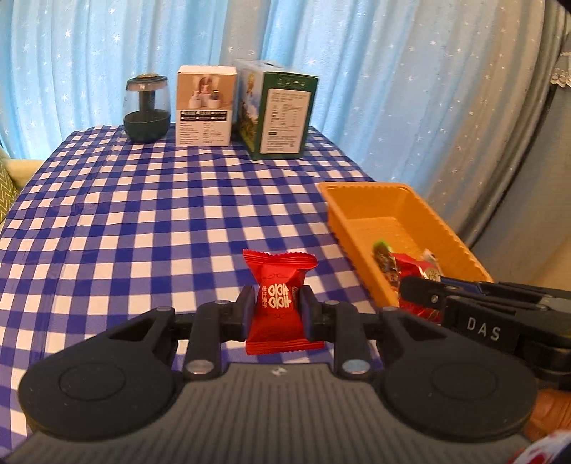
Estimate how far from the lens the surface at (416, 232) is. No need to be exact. 18 inches
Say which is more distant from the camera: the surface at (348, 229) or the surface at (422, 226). The surface at (422, 226)
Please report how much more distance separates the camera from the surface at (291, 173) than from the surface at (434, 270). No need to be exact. 15 inches
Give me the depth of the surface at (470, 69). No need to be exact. 28 inches
